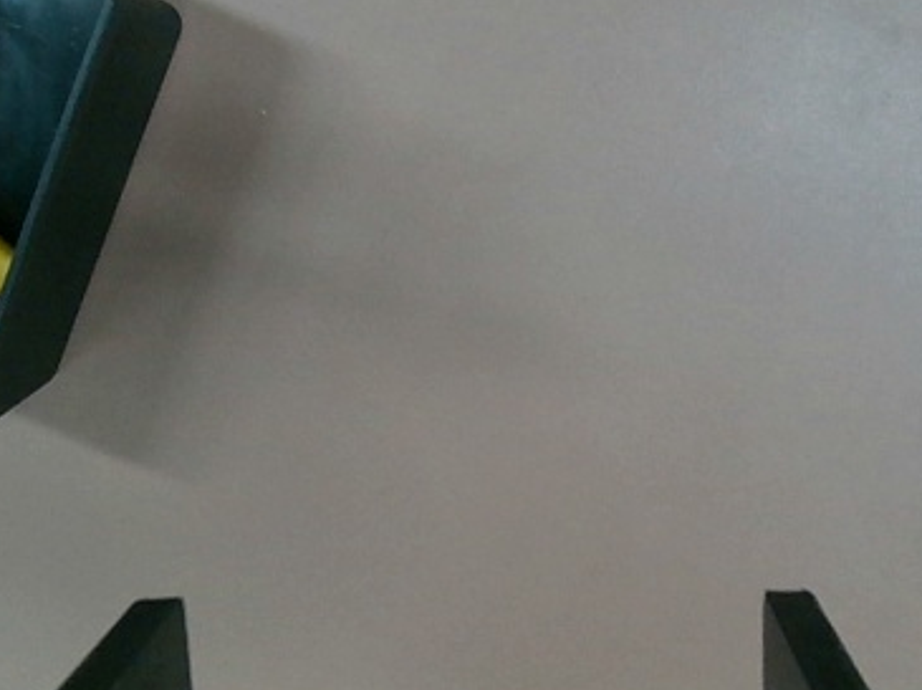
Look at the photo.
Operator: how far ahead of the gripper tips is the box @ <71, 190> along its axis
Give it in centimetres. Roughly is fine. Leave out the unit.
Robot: 30
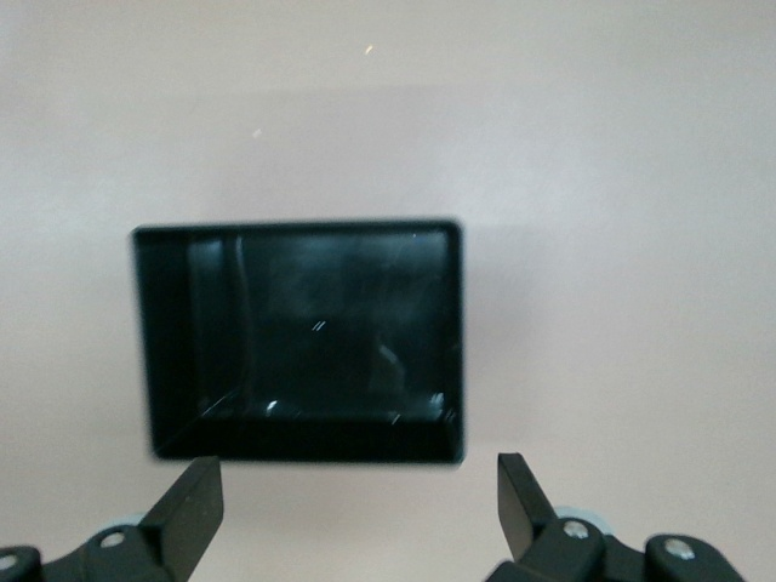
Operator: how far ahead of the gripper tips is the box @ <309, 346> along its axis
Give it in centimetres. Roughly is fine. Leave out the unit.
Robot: 38
